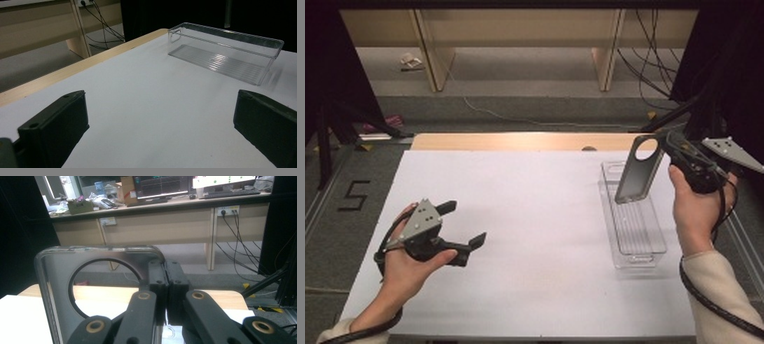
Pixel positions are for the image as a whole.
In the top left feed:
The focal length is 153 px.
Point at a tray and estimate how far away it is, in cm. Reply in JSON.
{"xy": [224, 52], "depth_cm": 35.7}
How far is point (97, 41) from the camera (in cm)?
213.5
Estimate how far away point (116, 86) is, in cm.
34.9
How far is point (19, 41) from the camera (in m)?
1.263
